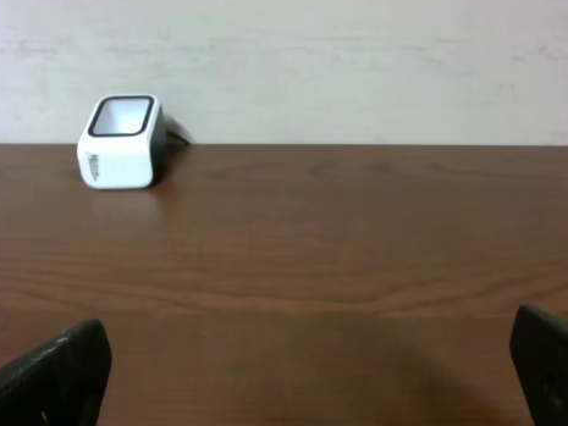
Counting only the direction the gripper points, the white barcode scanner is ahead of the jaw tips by 38 centimetres.
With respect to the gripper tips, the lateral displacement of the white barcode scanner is 21 centimetres left.
